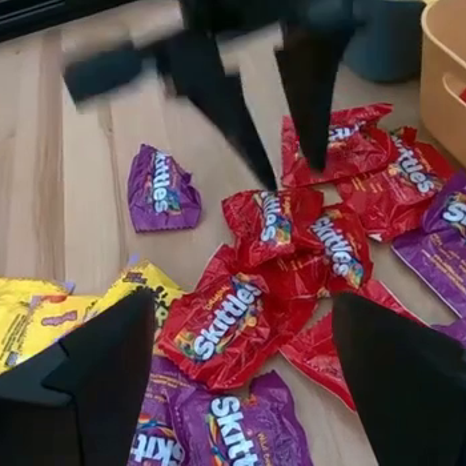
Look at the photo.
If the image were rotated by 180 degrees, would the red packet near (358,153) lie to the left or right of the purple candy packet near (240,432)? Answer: Left.
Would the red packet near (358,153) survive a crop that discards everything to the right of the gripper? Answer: No.
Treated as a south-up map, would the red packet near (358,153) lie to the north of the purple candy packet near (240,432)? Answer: No.
